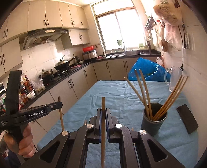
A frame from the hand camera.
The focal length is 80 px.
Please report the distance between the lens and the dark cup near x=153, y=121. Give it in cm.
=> Estimated at 16.8 centimeters.
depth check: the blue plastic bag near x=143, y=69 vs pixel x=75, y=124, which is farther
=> The blue plastic bag near x=143, y=69 is the more distant one.
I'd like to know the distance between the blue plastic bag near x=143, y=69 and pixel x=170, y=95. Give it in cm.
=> Straight line: 64.9 centimeters.
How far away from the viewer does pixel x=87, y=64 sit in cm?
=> 154.9 centimeters or so.
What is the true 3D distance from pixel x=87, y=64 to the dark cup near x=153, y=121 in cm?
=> Straight line: 156.7 centimeters.
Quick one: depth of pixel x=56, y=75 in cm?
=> It's about 131.9 centimeters away.
